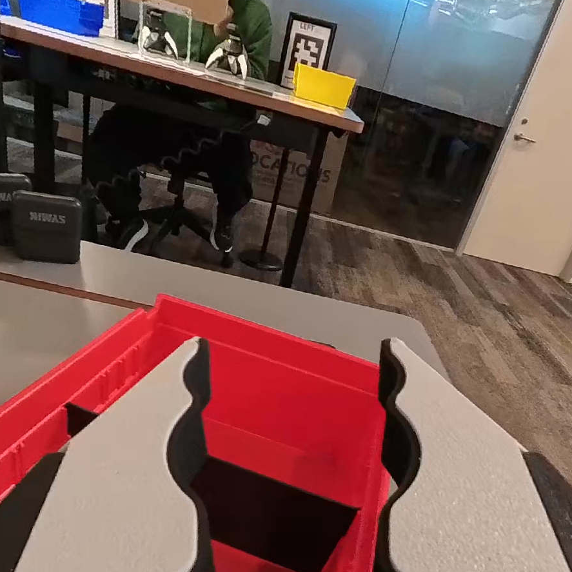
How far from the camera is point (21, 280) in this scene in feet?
2.08

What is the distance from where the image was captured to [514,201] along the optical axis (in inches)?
164.09

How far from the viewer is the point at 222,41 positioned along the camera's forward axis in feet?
7.84

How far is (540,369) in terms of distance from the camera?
8.457 ft

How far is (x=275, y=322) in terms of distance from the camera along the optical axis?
69.1 centimetres

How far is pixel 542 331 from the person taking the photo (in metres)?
3.10

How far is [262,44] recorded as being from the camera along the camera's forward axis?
246.9 cm

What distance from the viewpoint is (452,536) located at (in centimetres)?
7.0

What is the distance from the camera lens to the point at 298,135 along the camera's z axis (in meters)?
1.83
